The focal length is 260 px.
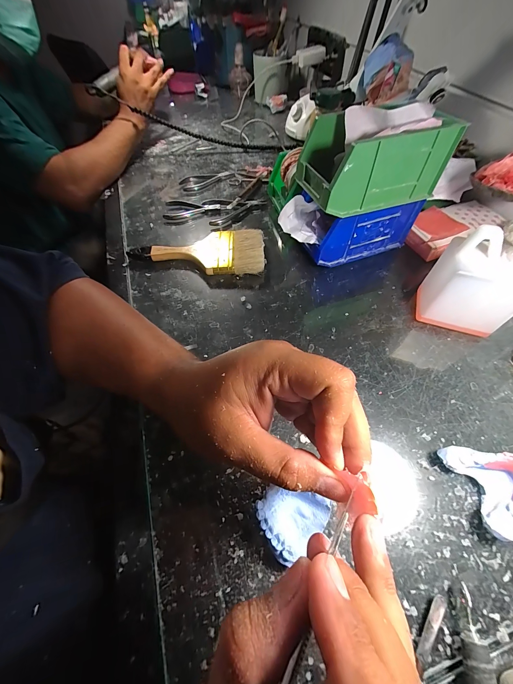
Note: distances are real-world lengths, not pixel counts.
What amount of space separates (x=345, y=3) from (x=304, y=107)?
0.515 metres

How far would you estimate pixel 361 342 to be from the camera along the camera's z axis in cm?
34.8

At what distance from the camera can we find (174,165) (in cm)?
63.2

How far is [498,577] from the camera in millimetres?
220

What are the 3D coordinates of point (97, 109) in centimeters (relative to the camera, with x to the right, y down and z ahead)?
(-45.7, -66.8, 75.6)

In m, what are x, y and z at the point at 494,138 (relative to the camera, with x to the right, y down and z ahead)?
(0.373, -0.319, 0.414)

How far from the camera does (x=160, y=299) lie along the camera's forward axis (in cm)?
39.7

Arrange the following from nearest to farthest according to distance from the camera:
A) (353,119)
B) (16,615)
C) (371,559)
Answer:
1. (371,559)
2. (16,615)
3. (353,119)

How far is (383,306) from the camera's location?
381mm

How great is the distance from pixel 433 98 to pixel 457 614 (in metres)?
0.605

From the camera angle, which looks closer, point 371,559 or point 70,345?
point 371,559

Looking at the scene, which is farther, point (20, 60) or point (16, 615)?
point (20, 60)

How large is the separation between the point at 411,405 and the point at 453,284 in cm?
14.5

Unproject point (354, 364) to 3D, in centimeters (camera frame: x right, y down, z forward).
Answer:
(12.2, 2.9, 33.0)

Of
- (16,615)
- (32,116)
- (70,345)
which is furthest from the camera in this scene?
(32,116)

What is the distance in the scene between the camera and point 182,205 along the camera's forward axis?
525 millimetres

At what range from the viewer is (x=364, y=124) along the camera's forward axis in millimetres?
326

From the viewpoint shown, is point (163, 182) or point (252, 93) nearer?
point (163, 182)

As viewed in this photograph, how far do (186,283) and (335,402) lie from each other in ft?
1.101

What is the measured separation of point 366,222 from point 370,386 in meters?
0.235

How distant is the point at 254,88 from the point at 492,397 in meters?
0.993

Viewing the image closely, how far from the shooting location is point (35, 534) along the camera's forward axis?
0.703 feet

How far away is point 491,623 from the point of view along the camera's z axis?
20.6cm
